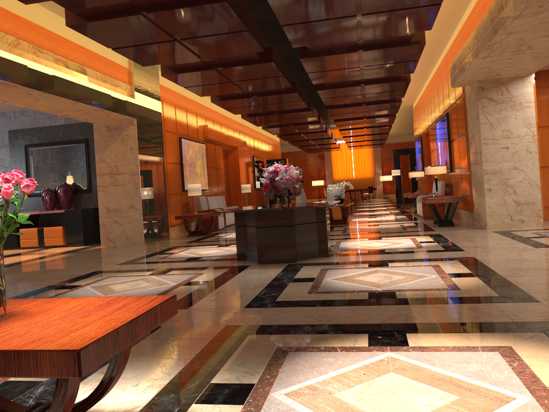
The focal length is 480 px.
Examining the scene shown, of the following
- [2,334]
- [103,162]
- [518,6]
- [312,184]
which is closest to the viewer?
[2,334]

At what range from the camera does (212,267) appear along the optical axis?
20.9 ft

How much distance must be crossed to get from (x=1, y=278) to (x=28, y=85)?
6114 millimetres

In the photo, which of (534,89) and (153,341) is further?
(534,89)

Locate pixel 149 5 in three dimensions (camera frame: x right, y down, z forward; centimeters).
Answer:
(-156, -226, 591)

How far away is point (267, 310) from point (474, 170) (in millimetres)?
6919

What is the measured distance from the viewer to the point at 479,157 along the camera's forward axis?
887 centimetres

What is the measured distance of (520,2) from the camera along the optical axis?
5.02 metres

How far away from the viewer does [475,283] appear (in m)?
4.32

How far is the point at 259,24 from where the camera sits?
907 centimetres

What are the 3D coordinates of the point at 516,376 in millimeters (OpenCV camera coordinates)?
(1154, 904, 2271)

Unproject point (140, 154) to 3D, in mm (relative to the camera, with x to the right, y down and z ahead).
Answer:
(-2933, -715, 10375)

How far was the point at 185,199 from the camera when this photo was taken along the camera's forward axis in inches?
507

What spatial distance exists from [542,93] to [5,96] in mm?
9793

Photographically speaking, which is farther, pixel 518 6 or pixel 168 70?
pixel 168 70

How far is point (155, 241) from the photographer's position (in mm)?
10799

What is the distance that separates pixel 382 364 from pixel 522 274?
2713 mm

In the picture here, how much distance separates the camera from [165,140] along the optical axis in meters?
11.9

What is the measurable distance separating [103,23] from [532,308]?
5751mm

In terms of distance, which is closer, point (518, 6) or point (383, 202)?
point (518, 6)

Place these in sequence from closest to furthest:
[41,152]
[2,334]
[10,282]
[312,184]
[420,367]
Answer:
[2,334] → [420,367] → [10,282] → [41,152] → [312,184]

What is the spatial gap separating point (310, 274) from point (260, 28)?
18.8ft

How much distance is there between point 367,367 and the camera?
2.51 metres
